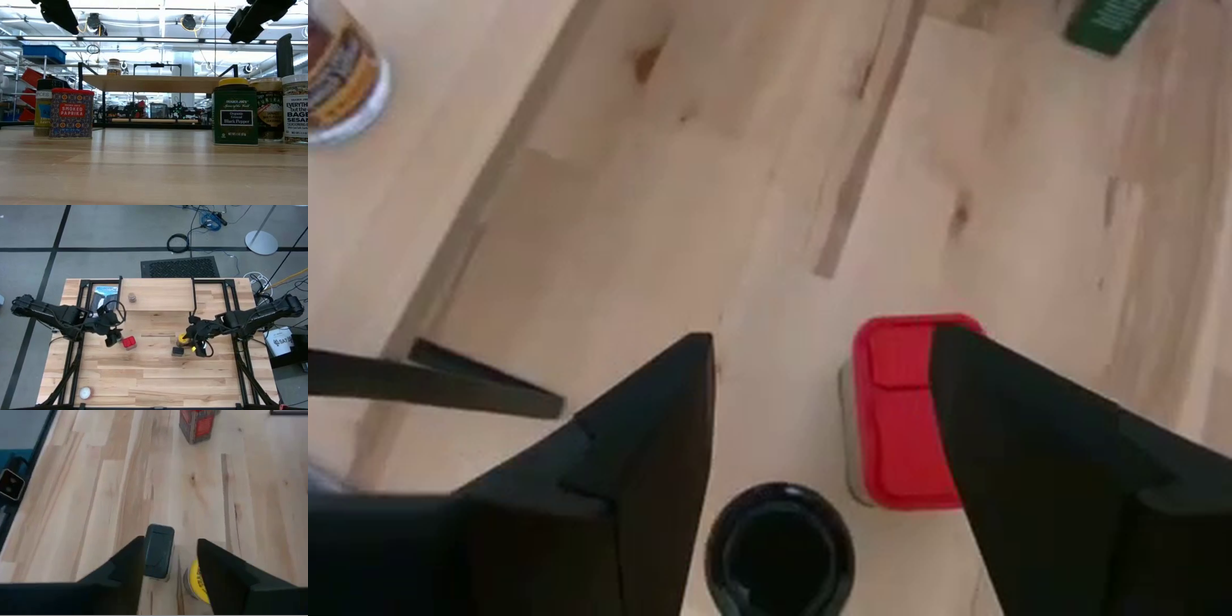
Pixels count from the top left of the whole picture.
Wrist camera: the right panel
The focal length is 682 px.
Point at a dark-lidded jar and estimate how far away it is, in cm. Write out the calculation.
Pixel: (780, 550)
Opposite edges: (707, 549), (851, 549)
Size in the image = 851 - 707 = 144 px
Physical size ≈ 4.2 cm
Distance from the camera = focal length · physical size / size in the image = 682 · 4.2 / 144 = 19.9 cm
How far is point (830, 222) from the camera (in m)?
0.341
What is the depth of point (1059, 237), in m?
0.335
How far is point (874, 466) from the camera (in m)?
0.225
